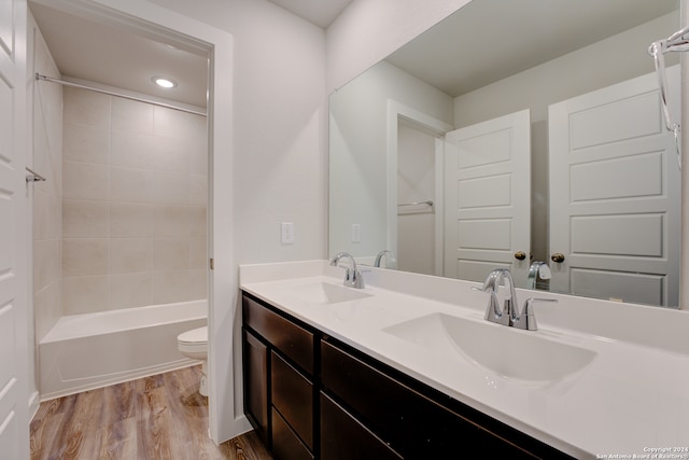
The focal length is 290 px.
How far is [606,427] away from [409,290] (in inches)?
34.9

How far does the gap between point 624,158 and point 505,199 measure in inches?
12.6

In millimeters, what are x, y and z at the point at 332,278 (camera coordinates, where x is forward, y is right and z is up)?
(1723, -73, -287)

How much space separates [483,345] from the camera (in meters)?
0.87

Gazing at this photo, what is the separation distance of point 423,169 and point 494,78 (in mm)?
431

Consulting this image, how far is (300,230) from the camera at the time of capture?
1.76 m

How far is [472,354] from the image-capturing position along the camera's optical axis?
884mm

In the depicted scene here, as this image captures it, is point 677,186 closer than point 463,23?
Yes

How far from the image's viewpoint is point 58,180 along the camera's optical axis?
2273 mm

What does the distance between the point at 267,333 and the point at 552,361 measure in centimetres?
102

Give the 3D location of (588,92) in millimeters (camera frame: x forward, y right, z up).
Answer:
(832, 697, 394)

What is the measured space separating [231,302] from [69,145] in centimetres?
215

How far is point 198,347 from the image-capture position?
1879 mm

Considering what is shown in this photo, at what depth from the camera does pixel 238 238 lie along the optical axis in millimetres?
1526

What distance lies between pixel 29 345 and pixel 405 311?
2180 mm

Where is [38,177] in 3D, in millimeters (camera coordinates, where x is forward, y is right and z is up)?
(1671, -1760, 303)

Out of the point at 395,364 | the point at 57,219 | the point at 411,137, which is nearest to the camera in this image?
the point at 395,364

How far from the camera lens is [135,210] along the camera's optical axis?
266cm

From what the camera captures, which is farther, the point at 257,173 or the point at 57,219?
the point at 57,219

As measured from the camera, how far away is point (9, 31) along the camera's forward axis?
0.94 meters

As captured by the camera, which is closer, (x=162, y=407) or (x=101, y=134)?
(x=162, y=407)

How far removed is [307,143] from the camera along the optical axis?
5.83 feet

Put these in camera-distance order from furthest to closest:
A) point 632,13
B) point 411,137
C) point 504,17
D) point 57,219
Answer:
1. point 57,219
2. point 411,137
3. point 504,17
4. point 632,13
